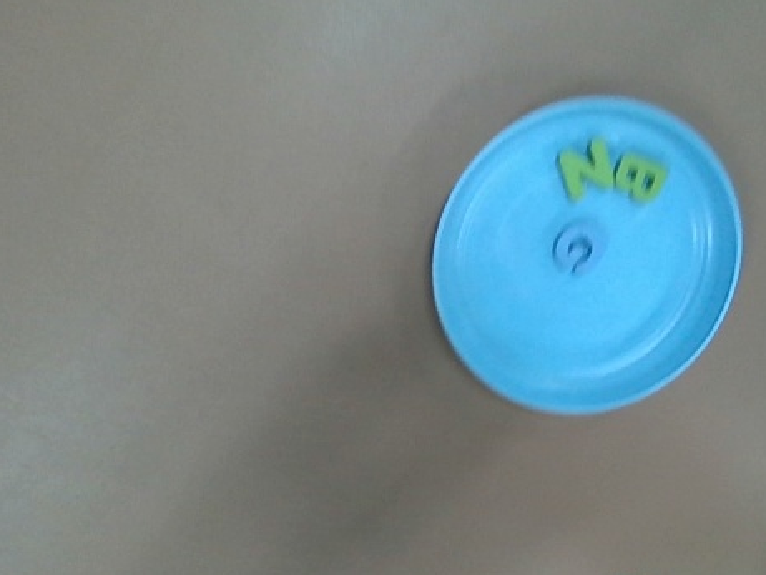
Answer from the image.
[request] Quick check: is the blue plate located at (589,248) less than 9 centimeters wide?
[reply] No.
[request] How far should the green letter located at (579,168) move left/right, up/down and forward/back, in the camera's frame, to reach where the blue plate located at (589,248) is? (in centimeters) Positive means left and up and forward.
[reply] [-1.0, -4.5, +2.4]
